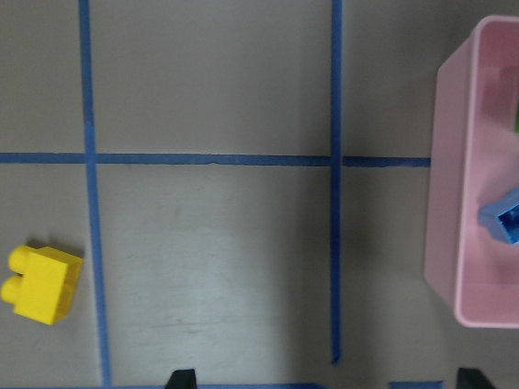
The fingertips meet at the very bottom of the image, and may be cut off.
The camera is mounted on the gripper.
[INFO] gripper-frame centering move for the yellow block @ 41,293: left by 0.251 m; down by 0.035 m
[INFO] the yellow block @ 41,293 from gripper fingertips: 0.343 m
